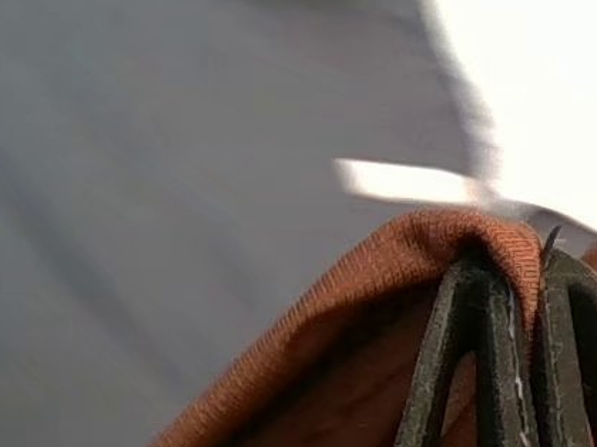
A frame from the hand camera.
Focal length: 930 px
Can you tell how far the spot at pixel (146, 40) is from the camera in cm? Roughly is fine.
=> 108 centimetres
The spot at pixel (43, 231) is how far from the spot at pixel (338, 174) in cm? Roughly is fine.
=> 37 centimetres
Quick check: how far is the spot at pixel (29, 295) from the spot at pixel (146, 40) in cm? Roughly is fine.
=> 40 centimetres
